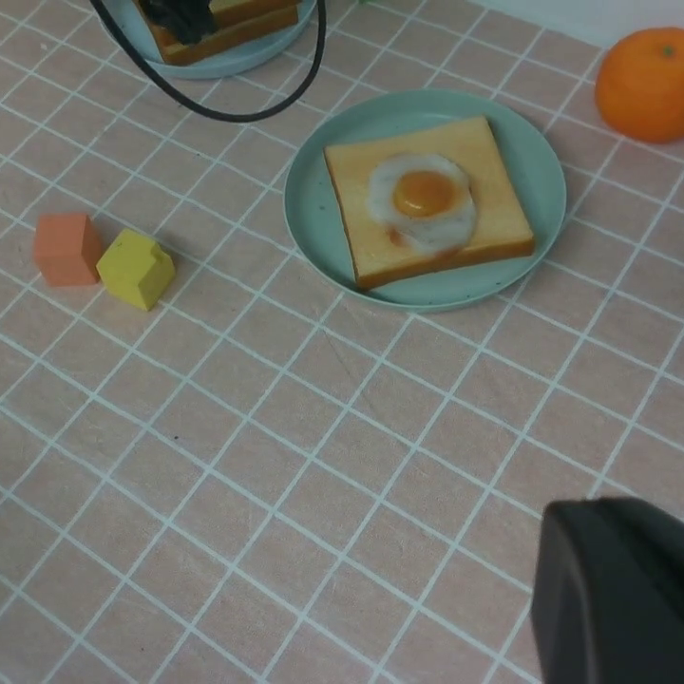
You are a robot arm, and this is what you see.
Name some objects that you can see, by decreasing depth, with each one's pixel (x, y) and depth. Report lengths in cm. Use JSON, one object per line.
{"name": "green plate", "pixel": [312, 213], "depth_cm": 60.3}
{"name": "orange block", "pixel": [67, 250], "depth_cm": 56.4}
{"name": "fried egg", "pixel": [425, 201], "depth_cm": 56.3}
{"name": "bread slice", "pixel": [503, 231], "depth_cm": 55.4}
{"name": "yellow block", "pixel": [134, 269], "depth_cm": 55.2}

